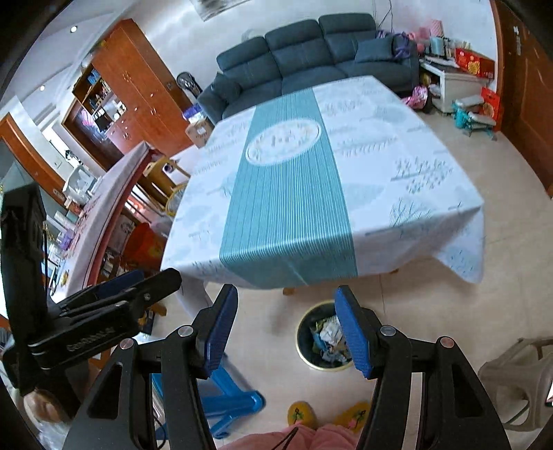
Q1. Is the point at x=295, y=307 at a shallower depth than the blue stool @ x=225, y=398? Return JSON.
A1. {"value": false}

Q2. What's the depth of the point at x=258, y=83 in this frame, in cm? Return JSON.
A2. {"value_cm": 205.9}

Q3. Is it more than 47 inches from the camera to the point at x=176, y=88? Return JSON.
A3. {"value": true}

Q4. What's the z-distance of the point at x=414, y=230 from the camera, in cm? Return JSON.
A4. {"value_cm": 33.0}

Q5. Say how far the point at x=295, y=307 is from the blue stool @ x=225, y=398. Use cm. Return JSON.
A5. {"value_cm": 63.1}

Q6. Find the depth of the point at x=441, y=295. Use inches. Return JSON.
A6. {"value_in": 32.8}

